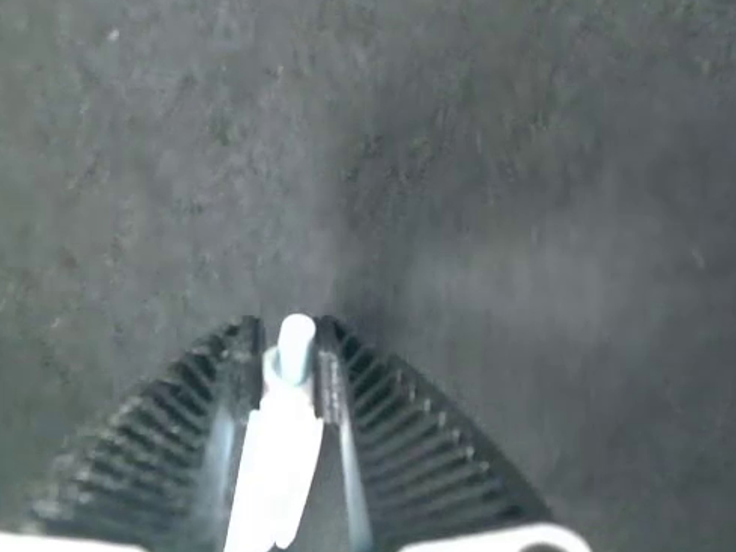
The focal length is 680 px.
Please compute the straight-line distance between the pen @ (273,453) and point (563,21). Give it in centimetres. 10
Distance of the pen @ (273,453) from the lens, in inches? 6
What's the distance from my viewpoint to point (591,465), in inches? 6
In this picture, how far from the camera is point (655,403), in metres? 0.15
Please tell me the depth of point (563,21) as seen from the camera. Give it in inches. 5
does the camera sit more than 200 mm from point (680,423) No
